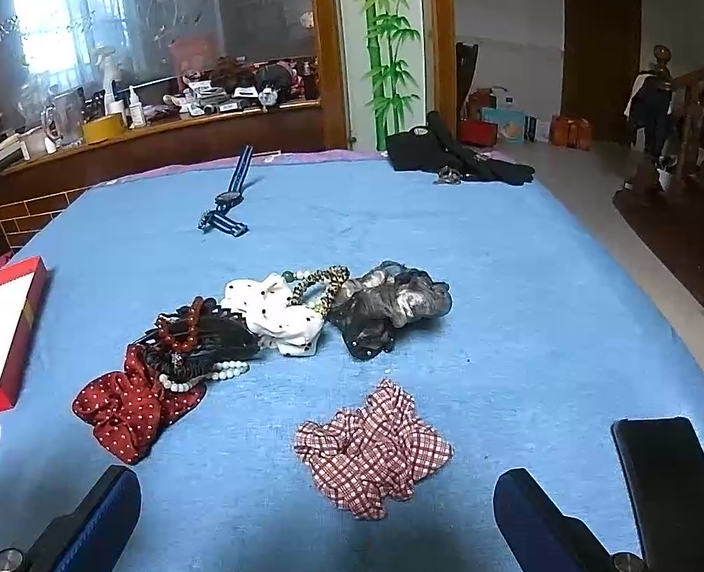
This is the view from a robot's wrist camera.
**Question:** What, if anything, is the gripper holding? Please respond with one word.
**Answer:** Nothing

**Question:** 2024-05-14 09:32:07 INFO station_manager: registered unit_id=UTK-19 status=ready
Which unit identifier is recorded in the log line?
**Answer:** UTK-19

**Question:** please estimate depth for the red-checked fabric scrunchie at (374, 448)
Use inches.
**Answer:** around 9.1 inches

**Question:** Can you tell how far pixel (492, 31) is from the camera in inches?
**Answer:** around 137.9 inches

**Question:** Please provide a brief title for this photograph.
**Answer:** Hair Accessories on a Blue Tabletop

**Question:** Pixel (126, 187) and pixel (471, 319): which is further from the camera?
**Answer:** pixel (126, 187)

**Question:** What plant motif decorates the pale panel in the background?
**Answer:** The panel is decorated with green bamboo.

**Question:** Estimate, in the real 3D scene, the distance from the red-checked fabric scrunchie at (374, 448) to pixel (471, 319). Use inches.
**Answer:** around 7.3 inches

